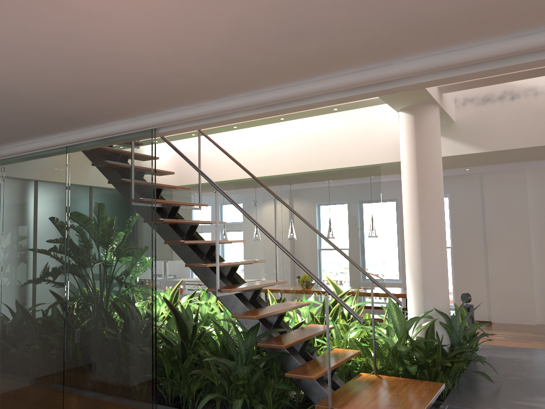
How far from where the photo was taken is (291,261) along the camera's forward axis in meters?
5.42

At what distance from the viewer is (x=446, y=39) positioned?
206cm

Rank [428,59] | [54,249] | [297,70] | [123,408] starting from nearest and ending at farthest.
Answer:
1. [428,59]
2. [297,70]
3. [123,408]
4. [54,249]

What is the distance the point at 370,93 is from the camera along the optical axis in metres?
2.54

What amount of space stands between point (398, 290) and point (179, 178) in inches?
151

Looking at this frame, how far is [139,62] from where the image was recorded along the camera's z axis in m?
2.23

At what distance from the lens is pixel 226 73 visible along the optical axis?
239 centimetres

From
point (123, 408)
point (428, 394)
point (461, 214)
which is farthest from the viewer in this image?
point (461, 214)

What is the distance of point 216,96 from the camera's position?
2767mm

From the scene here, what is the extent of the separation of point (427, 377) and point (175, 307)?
1.92 meters

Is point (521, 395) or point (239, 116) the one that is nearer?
point (239, 116)

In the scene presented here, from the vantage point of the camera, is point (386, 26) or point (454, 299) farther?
point (454, 299)

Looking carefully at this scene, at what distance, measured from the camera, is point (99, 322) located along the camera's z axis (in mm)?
3403

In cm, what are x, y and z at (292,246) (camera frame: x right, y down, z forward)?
(24, 48, 543)

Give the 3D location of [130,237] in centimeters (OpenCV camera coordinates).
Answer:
(-99, 23, 329)

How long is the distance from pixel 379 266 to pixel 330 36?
3308 mm

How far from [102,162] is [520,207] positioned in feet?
24.1

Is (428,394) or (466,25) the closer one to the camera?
(466,25)

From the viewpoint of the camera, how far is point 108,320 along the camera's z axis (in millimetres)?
3353

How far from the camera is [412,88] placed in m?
2.47

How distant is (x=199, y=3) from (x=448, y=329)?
119 inches

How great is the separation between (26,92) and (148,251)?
122 centimetres

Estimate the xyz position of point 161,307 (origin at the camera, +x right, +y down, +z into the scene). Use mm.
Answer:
(-1199, 1113, 5099)
